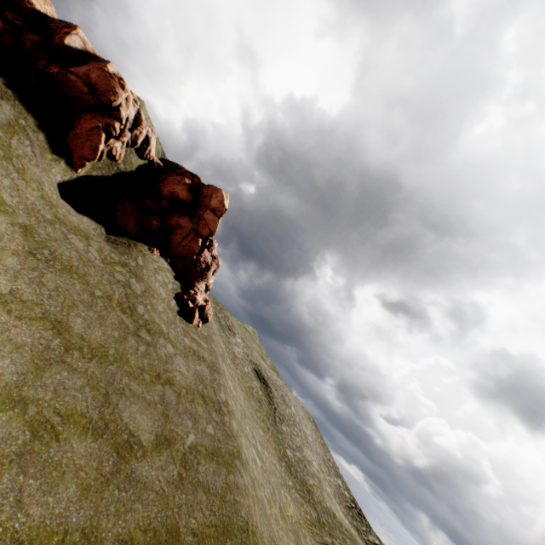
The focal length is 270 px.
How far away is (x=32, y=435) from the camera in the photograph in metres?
7.93

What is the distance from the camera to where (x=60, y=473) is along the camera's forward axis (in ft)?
26.1

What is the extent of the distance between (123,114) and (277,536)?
2744 centimetres

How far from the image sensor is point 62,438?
28.2 feet

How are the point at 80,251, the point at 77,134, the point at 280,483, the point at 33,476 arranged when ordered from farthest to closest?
the point at 280,483
the point at 77,134
the point at 80,251
the point at 33,476

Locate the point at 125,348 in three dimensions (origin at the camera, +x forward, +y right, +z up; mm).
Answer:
(13258, -7147, -3708)

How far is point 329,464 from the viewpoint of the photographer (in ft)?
157

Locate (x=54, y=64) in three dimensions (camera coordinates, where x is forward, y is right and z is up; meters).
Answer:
(15.62, -12.52, 11.94)

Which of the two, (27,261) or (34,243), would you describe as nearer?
(27,261)

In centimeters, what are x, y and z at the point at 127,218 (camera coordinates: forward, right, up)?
(1997, -1064, 396)

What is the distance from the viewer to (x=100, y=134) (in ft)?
55.2

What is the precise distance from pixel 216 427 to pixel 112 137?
18.9 meters

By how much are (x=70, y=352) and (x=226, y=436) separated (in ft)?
31.1

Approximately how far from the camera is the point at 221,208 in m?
24.4

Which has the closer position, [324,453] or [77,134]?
[77,134]

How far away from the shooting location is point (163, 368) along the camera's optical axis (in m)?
14.8

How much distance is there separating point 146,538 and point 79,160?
61.6 feet

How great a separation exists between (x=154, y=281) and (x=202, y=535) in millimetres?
14246

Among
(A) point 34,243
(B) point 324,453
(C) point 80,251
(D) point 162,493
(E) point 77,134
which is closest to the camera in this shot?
(D) point 162,493

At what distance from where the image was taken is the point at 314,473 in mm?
32188

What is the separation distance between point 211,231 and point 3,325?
17142 millimetres

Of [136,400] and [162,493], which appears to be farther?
[136,400]

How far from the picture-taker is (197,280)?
24.7m
